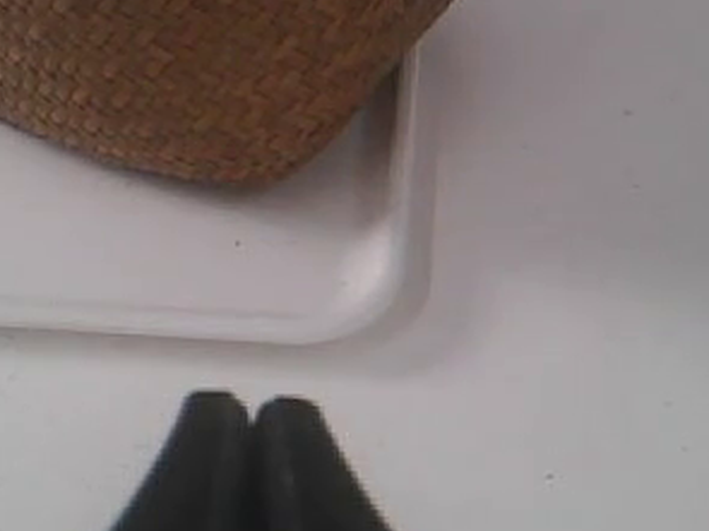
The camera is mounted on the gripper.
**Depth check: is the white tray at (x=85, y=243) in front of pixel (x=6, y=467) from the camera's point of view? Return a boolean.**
False

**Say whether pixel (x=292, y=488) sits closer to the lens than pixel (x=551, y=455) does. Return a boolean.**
True

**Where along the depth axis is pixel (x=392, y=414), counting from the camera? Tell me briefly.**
About 32.7 centimetres.

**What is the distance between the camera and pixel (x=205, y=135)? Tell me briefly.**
Approximately 36.4 centimetres.

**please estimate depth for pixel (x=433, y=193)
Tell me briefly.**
39.6 centimetres or so.

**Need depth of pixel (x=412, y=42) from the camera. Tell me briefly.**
Approximately 40.6 centimetres.

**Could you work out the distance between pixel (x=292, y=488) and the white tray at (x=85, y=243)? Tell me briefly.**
About 29.5 centimetres.

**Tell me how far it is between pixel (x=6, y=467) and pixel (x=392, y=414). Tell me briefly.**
Looks like 10.4 centimetres.

